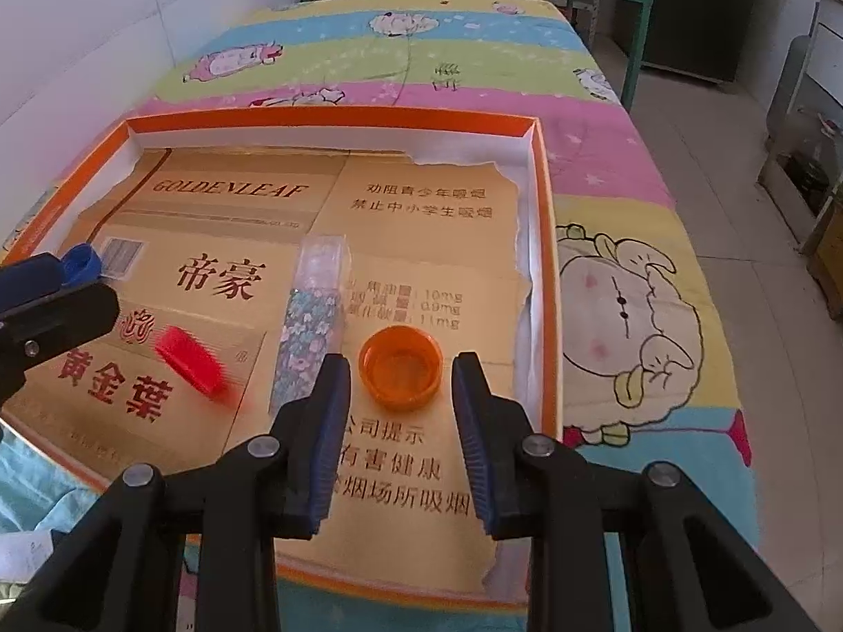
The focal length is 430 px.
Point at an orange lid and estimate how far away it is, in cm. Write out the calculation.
Location: (399, 358)
Endpoints: (400, 325), (400, 410)
Apparent size = 410 - 325 = 85 px
Physical size ~ 3.2 cm
Depth = focal length * physical size / apparent size = 430 * 3.2 / 85 = 16.2 cm
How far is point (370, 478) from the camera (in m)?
0.132
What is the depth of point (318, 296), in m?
0.159
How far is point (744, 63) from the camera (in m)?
1.459
